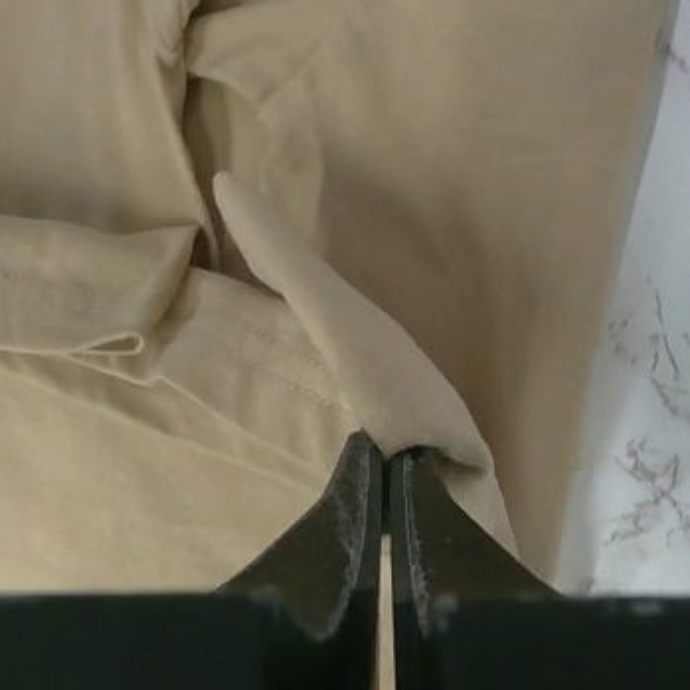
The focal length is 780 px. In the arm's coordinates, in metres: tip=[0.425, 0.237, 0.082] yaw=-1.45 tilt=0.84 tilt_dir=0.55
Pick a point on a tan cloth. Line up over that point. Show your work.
Tan cloth: pixel (400, 58)
Spot straight below the gripper: (492, 396)
Error right in the image ≈ -0.025 m
Error up in the image ≈ 0.090 m
Image right, in the arm's axes = (cos(yaw), sin(yaw)) = (cos(-1.45), sin(-1.45)) = (0.121, -0.993)
Image up, in the arm's axes = (-sin(yaw), cos(yaw)) = (0.993, 0.121)
Move = error right × image right + error up × image up = -0.025 × (0.121, -0.993) + 0.090 × (0.993, 0.121) = (0.086, 0.036) m
New position = tip + move = (0.425, 0.237) + (0.086, 0.036) = (0.511, 0.273) m
Length of the move = √(0.086² + 0.036²) = 0.093 m
Lined up before the move (within 0.02 m)? 0.093 ≥ 0.02, so no
